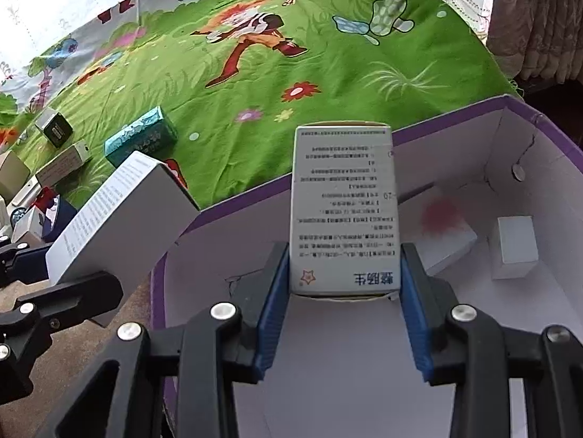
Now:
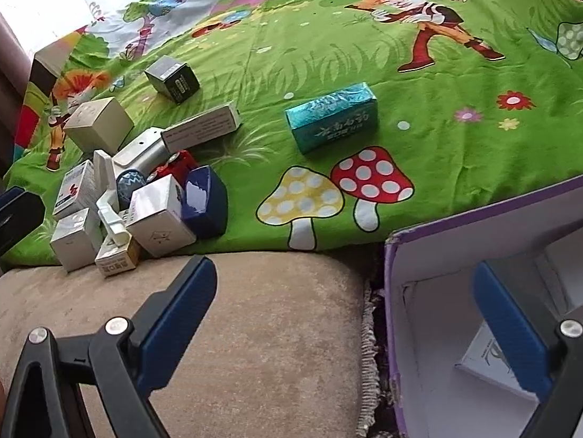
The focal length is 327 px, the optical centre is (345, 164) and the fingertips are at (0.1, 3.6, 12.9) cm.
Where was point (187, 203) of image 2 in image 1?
[45, 225]
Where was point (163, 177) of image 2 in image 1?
[31, 209]
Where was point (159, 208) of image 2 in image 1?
[25, 231]
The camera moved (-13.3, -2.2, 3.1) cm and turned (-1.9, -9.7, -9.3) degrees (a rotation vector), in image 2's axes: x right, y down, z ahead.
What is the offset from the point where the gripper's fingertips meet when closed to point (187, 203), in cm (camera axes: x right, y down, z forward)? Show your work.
Match in image 1: (45, 225)
Lens distortion: too large to triangulate
Depth by eye ≈ 21.9 cm
Right of the camera ≈ -11.6 cm
Down from the camera ≈ 2.8 cm
From the fingertips = (right, down, depth) - fingertips = (-11.6, 2.8, 21.9) - (0.1, 3.6, 12.9) = (-11.7, -0.8, 9.0) cm
If I closed now, would that point be between the fingertips? no
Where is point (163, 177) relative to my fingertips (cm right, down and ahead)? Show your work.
Match in image 1: (31, 209)
Lens distortion: too large to triangulate
Depth by eye ≈ 22.3 cm
Right of the camera ≈ -14.0 cm
Down from the camera ≈ 1.0 cm
From the fingertips = (right, down, depth) - fingertips = (-14.0, 1.0, 22.3) - (0.1, 3.6, 12.9) = (-14.1, -2.6, 9.4) cm
If I closed now, would that point be between the fingertips? no
